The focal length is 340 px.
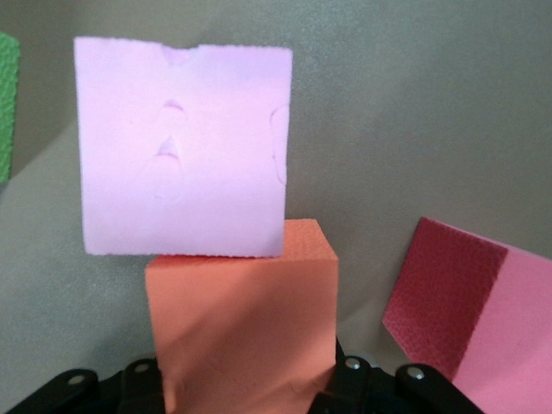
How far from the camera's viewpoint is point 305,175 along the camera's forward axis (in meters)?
0.159

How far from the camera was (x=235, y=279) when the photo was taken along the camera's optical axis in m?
0.102

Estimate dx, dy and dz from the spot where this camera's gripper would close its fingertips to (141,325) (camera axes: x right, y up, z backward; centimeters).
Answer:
(-5.7, 0.2, -0.1)

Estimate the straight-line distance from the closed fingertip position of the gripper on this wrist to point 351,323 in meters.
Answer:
0.050

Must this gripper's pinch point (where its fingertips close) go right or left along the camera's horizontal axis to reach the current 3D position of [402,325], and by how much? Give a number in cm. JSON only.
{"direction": "right", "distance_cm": 6.9}

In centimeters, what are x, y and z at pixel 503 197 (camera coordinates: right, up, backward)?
(11.4, 0.6, -16.8)

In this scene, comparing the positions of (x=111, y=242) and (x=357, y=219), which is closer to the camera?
(x=111, y=242)

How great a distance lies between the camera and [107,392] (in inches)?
4.17

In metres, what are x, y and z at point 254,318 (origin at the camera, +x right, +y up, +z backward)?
(-0.008, -0.035, -0.106)

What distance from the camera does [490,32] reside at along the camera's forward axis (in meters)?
0.154

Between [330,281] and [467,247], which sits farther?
[467,247]

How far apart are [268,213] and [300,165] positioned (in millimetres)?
62

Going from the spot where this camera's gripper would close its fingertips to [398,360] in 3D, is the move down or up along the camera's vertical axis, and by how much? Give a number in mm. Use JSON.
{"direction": "down", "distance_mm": 23}

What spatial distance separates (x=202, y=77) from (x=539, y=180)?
0.172 m

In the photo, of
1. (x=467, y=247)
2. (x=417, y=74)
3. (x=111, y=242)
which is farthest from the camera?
(x=417, y=74)

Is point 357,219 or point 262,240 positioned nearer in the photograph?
point 262,240

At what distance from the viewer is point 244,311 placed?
0.344 ft

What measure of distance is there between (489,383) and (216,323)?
97 millimetres

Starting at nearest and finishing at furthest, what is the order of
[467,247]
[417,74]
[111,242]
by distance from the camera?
[111,242] → [467,247] → [417,74]

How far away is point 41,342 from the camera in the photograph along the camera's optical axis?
163mm

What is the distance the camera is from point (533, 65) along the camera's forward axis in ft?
0.516

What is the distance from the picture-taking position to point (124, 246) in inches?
3.92

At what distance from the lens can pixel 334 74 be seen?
0.499ft

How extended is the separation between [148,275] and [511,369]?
0.415 ft

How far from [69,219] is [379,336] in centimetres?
16.5

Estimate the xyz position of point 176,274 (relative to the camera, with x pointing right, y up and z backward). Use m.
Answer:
(-0.031, -0.020, -0.101)

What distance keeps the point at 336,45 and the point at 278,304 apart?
0.116 meters
